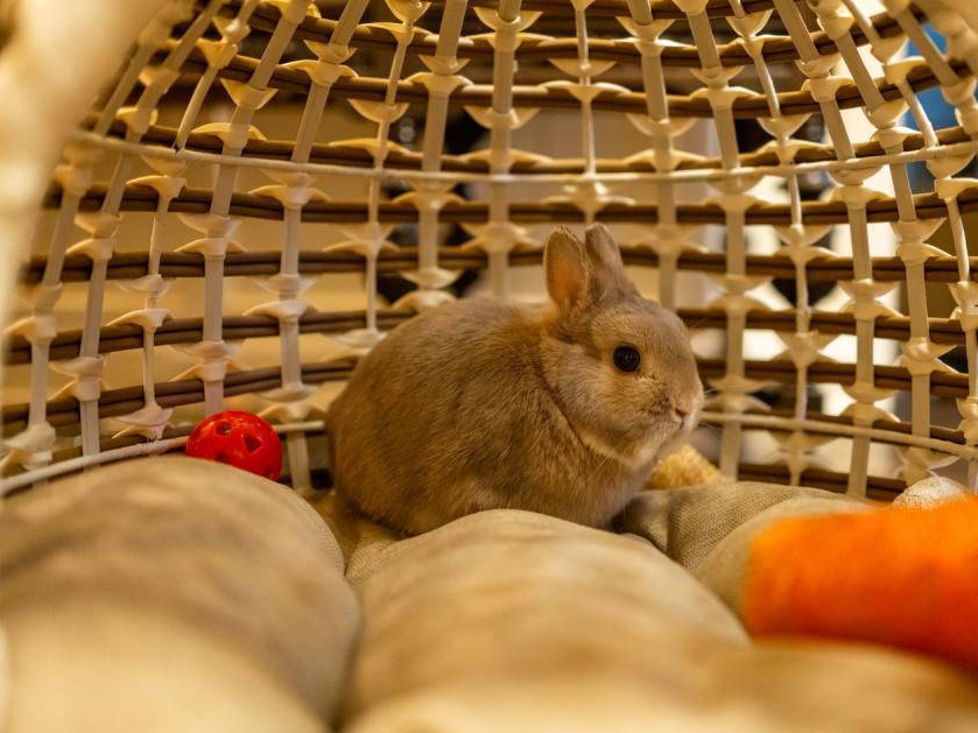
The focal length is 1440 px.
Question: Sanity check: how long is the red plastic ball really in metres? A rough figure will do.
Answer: approximately 0.05 metres

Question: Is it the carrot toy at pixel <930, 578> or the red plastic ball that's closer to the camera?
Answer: the carrot toy

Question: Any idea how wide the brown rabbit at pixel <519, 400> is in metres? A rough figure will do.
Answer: approximately 0.12 metres

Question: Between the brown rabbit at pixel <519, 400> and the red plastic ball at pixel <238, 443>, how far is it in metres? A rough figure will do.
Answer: approximately 0.15 metres

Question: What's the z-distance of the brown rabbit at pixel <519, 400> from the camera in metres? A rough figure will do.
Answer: approximately 0.75 metres

